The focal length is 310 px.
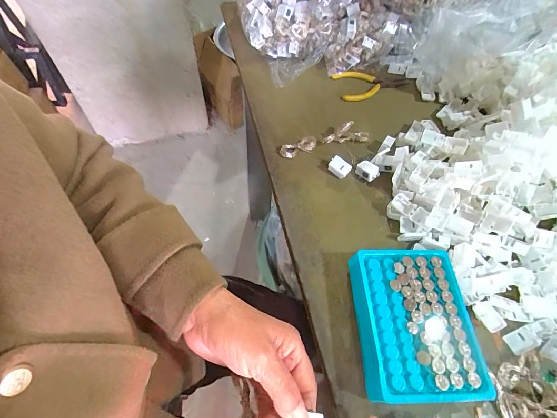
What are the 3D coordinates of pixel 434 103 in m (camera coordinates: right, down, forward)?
(0.240, -0.162, 0.473)

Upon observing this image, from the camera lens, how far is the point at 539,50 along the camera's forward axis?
410 millimetres

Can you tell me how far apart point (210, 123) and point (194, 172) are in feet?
0.885

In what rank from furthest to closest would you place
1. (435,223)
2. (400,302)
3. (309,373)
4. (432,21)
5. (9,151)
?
(432,21), (435,223), (400,302), (309,373), (9,151)

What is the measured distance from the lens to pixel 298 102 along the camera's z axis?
0.465m

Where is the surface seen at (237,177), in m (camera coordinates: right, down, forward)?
(-0.168, -0.127, 1.247)

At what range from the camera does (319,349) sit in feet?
0.969

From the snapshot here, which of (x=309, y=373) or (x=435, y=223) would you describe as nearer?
(x=309, y=373)

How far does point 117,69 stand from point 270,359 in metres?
1.074

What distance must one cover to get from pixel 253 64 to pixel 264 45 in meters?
0.054

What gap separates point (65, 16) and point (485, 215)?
107.1 cm

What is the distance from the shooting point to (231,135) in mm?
1329

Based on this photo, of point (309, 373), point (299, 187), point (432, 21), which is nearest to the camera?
point (309, 373)

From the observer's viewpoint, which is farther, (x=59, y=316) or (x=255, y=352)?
(x=255, y=352)

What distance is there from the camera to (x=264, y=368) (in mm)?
226

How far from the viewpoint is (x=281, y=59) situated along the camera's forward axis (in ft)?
1.599

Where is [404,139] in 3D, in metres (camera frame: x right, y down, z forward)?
(0.173, -0.096, 0.421)

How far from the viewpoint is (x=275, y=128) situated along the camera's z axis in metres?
0.437

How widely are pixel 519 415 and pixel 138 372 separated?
1.038 ft

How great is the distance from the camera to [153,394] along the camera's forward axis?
0.288 meters

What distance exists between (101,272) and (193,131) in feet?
3.856

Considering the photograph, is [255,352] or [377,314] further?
[377,314]

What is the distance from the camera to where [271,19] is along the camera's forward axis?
0.435 m
